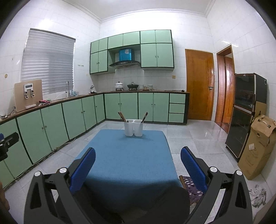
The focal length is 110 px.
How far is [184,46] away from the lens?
2294 millimetres

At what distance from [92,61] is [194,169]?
3.37 metres

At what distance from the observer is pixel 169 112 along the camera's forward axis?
2431mm

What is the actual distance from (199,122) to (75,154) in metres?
2.96

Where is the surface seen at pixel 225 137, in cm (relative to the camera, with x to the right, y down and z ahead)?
(182.2, 42.6, 164.1)

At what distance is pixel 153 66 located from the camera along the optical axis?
7.518ft

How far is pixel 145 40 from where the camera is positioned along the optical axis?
6.966 feet

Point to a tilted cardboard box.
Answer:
[257,148]

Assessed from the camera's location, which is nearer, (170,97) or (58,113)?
(58,113)

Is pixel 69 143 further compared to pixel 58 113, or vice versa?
pixel 69 143

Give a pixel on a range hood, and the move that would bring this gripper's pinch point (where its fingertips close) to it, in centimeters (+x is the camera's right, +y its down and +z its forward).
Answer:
(125, 64), offset (-32.9, -139.7, 229.8)

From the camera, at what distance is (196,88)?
2.58 metres

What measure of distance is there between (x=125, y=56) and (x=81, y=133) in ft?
7.26

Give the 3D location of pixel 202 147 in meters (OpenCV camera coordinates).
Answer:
(1.071, 0.489, 1.466)

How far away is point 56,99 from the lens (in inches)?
68.65

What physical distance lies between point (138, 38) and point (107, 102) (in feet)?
6.20

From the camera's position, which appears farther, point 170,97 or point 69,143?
point 170,97

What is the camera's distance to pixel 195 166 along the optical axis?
0.08 m

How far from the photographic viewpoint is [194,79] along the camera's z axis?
2.52m
